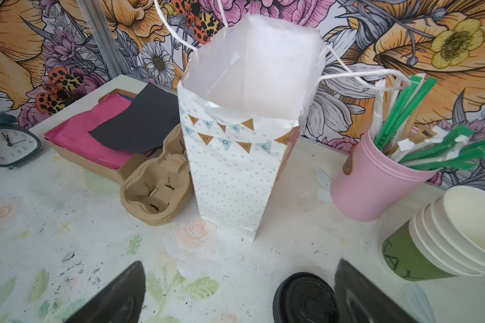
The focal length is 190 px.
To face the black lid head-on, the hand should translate 3.7 inches to the right and 7.8 inches down.
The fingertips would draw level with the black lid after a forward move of 3.7 inches.
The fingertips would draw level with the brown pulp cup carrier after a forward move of 9.8 inches.
